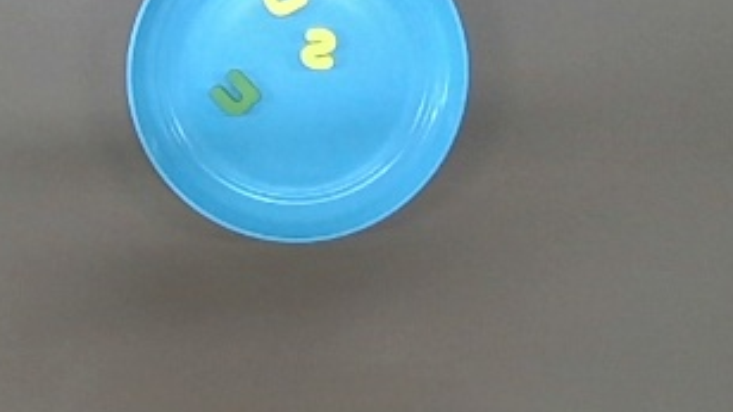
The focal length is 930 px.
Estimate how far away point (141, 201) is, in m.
0.574
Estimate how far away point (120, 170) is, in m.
0.570
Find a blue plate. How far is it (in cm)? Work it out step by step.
Position in the image: (296, 44)
Edges: (127, 73), (467, 73)
Size in the image = 467 − 127 = 340 px
Actual size ≈ 19.7 cm
Distance = focal length × actual size / size in the image = 930 × 19.7 / 340 = 53.9 cm
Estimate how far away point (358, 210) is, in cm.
55.6
